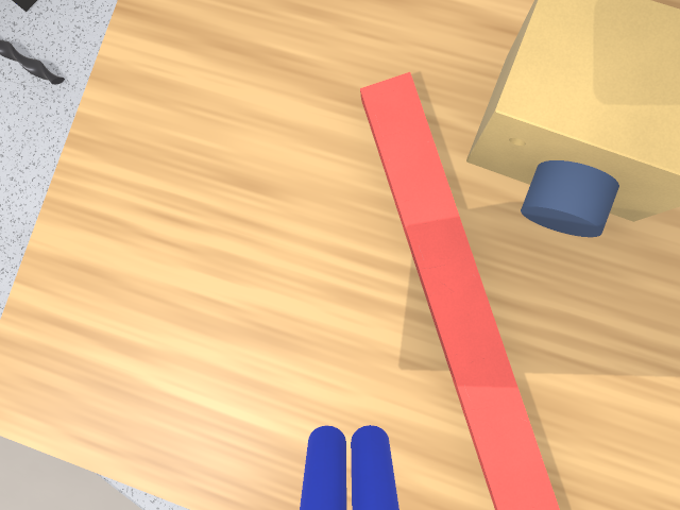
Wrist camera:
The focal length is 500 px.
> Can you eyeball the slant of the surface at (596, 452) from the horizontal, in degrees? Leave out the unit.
0
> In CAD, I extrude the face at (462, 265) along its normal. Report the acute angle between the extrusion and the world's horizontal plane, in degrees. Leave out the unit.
90
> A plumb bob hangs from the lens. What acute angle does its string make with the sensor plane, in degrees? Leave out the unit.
83
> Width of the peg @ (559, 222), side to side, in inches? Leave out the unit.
1.1
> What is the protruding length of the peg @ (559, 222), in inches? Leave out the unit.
0.7
